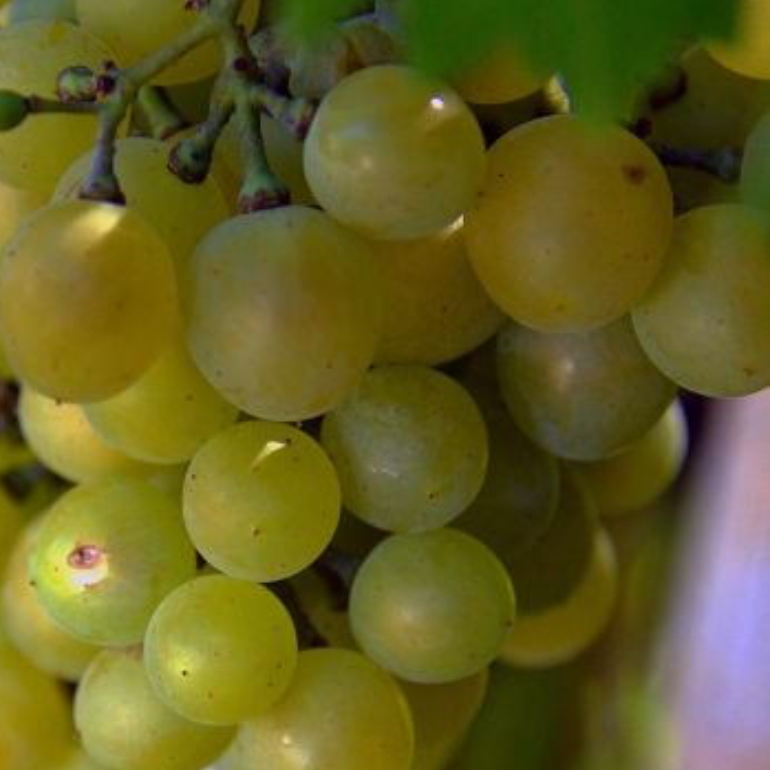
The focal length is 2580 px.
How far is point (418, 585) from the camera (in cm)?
24.9
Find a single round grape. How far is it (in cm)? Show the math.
Pixel: (570, 223)
Endpoints: (535, 329), (603, 126)
Apparent size = √((603 − 535)² + (329 − 126)²) = 214 px
Physical size ≈ 1.9 cm
Distance = focal length × physical size ÷ apparent size = 2580 × 1.9 ÷ 214 = 22.9 cm
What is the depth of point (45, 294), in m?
0.22
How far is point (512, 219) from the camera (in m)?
0.23
